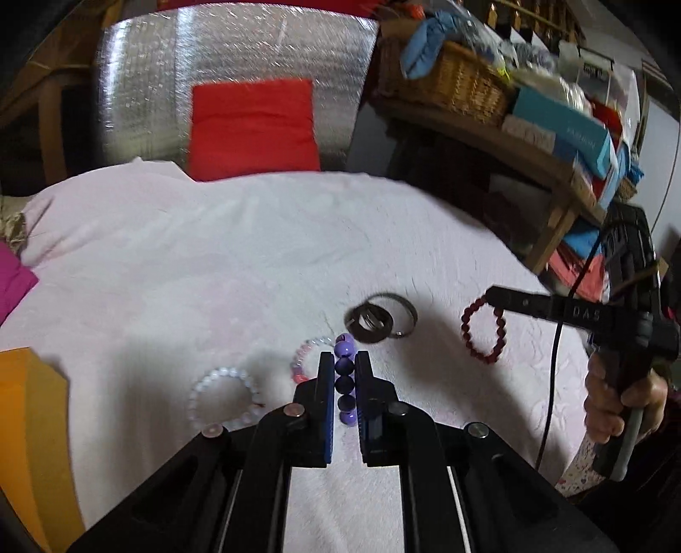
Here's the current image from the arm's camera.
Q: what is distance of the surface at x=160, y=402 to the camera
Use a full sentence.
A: The camera is separated from the surface at x=160, y=402 by 0.171m.
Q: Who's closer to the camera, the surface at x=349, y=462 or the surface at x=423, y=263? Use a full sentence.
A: Of the surface at x=423, y=263 and the surface at x=349, y=462, the one nearer the lens is the surface at x=349, y=462.
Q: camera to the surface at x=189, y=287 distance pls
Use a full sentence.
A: Relative to the camera, the surface at x=189, y=287 sits at a depth of 0.268m.
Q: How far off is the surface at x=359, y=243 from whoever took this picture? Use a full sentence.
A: The surface at x=359, y=243 sits 0.389m from the camera.
